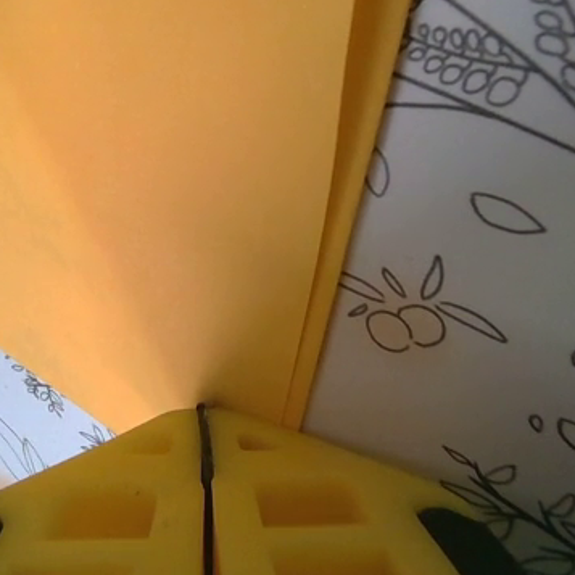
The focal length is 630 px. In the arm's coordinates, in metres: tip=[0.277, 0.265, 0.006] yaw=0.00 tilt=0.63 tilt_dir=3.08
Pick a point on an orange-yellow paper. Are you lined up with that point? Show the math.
Orange-yellow paper: at (111, 63)
Where the gripper would land if lowered straight down: (211, 438)
Gap right in the image ≈ -0.013 m
Gap up in the image ≈ 0.055 m
Image right, in the arm's axes = (cos(yaw), sin(yaw)) = (cos(0.00), sin(0.00)) = (1.000, 0.000)
Image up, in the arm's axes = (-sin(yaw), cos(yaw)) = (0.000, 1.000)
Move = gap right × image right + gap up × image up = -0.013 × (1.000, 0.000) + 0.055 × (0.000, 1.000) = (-0.013, 0.055) m
New position = tip + move = (0.277, 0.265) + (-0.013, 0.055) = (0.264, 0.320) m
Distance to move = √((-0.013)² + 0.055²) = 0.057 m
Lined up (within 0.02 m)? 0.057 ≥ 0.02, so no
